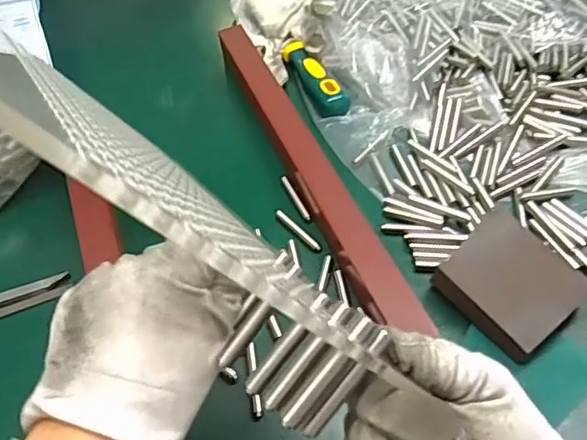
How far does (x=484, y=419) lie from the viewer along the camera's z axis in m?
0.235

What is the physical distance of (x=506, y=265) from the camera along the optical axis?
392 mm

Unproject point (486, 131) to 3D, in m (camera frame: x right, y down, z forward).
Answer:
(0.164, -0.077, 0.489)

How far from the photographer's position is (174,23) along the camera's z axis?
2.211 ft

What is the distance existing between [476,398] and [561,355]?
0.185 meters

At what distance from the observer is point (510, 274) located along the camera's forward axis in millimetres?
390

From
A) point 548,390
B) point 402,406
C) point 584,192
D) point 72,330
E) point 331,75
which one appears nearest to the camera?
point 402,406

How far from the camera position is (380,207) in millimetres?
466

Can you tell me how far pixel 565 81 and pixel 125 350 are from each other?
0.467 m

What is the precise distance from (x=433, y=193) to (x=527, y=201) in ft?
0.227

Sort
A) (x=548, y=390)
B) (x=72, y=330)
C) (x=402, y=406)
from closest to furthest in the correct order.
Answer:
(x=402, y=406) → (x=72, y=330) → (x=548, y=390)

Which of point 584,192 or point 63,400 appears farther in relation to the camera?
point 584,192

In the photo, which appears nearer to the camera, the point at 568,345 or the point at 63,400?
the point at 63,400

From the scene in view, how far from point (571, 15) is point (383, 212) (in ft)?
0.943

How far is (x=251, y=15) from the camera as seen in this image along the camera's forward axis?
0.598 metres

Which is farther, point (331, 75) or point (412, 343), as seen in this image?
point (331, 75)

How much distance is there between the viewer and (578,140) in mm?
485

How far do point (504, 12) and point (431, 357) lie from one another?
0.452m

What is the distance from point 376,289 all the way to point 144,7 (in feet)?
1.690

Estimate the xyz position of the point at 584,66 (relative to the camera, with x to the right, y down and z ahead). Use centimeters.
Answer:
(27.2, -14.7, 53.7)

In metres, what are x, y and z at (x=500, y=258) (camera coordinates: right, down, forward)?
(0.137, 0.024, 0.393)

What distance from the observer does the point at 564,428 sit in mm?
368

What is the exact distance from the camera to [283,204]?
473 millimetres
